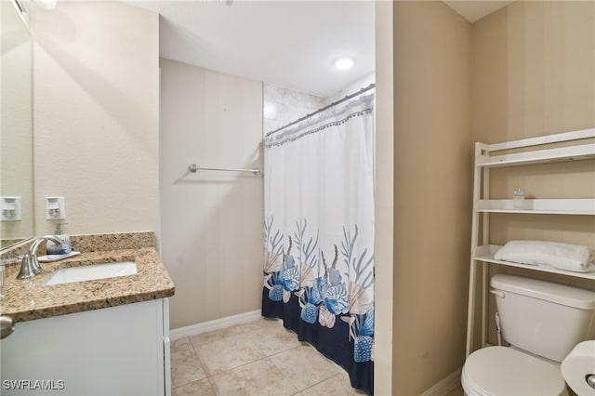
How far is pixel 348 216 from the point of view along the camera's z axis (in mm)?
1672

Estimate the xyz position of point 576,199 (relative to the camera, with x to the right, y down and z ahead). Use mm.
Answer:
(1357, 7, 1271)

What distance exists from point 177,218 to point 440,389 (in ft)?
7.16

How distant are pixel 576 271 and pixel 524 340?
0.44m

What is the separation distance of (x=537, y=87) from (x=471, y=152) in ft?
1.50

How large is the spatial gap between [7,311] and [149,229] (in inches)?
33.3

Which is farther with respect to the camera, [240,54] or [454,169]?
[240,54]

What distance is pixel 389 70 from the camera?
1314 millimetres

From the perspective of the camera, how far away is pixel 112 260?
4.41ft

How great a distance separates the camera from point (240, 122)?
8.08 feet

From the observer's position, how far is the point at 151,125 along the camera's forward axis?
1605mm

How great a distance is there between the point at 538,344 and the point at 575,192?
2.56ft

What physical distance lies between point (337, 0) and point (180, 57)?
1.32 m

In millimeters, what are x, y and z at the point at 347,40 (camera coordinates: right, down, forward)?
(360, -1140, 1892)

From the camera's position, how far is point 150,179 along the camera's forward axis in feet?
5.24

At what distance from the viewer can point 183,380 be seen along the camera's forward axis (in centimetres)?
169

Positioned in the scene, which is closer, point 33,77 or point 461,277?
point 33,77

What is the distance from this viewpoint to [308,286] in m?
2.03

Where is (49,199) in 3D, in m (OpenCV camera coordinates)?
(-1.29, 0.01, 1.36)

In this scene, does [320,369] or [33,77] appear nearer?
[33,77]

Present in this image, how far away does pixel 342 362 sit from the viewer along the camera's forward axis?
1743 millimetres
